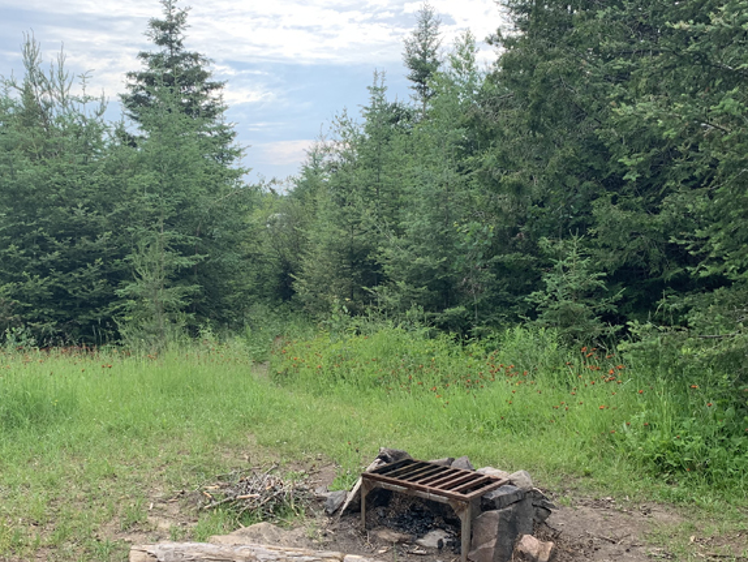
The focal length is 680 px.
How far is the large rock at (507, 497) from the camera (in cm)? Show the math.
Endpoints: (481, 510), (525, 490)
Actual span ≈ 32.7 cm
Span in the image = √((525 − 481)² + (510 − 490)²) = 48 px
Distance from the camera = focal length × actual span / span in the image = 680 × 32.7 / 48 = 463.3 cm
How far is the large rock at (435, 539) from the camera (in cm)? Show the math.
Endpoints: (419, 545), (452, 534)
Actual span ≈ 24.0 cm
Span in the image = √((452 − 419)² + (545 − 534)²) = 35 px
Distance from the camera = focal length × actual span / span in the image = 680 × 24.0 / 35 = 466.3 cm
